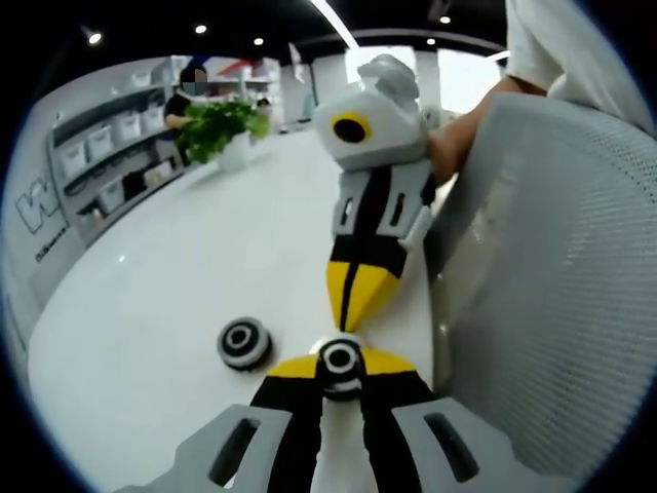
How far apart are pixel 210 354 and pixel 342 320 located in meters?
0.12

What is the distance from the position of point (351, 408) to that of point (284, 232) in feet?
0.75

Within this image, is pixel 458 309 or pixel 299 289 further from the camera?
pixel 299 289

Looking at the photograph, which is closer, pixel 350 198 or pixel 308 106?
pixel 350 198

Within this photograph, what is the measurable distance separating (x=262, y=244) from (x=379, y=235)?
17.7 centimetres

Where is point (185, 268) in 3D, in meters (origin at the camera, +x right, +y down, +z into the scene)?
(-0.209, 0.022, 0.249)

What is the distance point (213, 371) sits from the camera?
0.13 m

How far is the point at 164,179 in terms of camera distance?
1728 mm

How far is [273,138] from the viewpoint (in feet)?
4.98

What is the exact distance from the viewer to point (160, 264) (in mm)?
267

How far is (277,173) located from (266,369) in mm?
525

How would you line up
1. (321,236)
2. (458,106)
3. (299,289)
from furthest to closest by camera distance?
1. (458,106)
2. (321,236)
3. (299,289)

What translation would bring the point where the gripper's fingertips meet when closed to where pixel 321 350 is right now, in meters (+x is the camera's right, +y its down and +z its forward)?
(-0.012, -0.001, 0.004)

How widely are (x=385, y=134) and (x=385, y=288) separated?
10.1 cm

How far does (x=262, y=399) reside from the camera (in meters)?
0.07

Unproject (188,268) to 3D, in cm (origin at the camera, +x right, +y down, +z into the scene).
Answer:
(-20.2, 2.1, 24.8)

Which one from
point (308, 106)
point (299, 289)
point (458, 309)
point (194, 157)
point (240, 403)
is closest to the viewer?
point (240, 403)

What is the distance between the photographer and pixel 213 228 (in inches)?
13.11

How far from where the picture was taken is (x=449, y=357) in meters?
0.14

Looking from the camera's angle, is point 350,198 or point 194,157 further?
point 194,157

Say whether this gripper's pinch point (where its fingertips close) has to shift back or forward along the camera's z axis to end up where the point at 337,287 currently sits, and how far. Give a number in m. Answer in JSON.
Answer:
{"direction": "forward", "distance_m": 0.034}

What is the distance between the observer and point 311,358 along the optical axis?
4.05 inches

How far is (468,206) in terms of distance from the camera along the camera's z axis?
178 millimetres

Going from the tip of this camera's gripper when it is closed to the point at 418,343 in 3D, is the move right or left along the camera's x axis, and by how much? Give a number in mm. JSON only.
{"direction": "right", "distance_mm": 56}

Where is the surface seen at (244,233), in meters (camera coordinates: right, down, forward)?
(-0.135, -0.028, 0.301)

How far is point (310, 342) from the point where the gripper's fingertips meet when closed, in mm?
46

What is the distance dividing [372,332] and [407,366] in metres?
0.07
